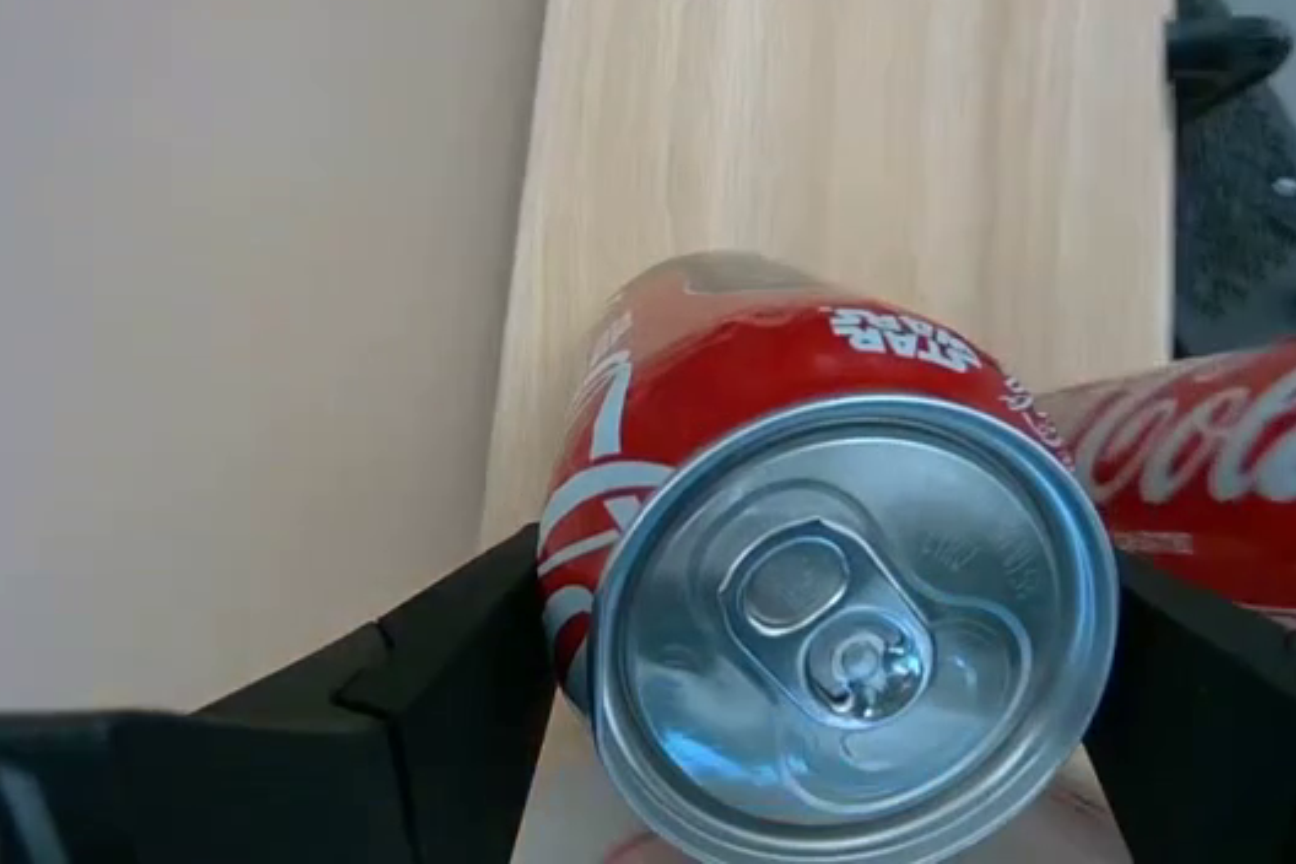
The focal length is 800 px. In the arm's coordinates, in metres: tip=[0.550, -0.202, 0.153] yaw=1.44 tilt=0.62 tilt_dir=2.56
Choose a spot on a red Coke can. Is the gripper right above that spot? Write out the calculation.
Red Coke can: at (828, 570)
Where the gripper would land: (809, 560)
Offset right in the image ~ -0.011 m (as if seen from straight overhead; perspective puts the point's pixel right of the landing spot)
Offset up in the image ~ -0.001 m
Image right, in the arm's axes = (cos(yaw), sin(yaw)) = (cos(1.44), sin(1.44)) = (0.130, 0.991)
Image up, in the arm's axes = (-sin(yaw), cos(yaw)) = (-0.991, 0.130)
Move = offset right * image right + offset up * image up = -0.011 * (0.130, 0.991) + (-0.001) * (-0.991, 0.130) = (0.000, -0.011) m
Target = tip + move = (0.550, -0.202) + (0.000, -0.011) = (0.550, -0.213) m
Length of the move = sqrt(0.000**2 + (-0.011)**2) = 0.011 m
Lined up (within 0.02 m)? 0.011 < 0.02, so yes
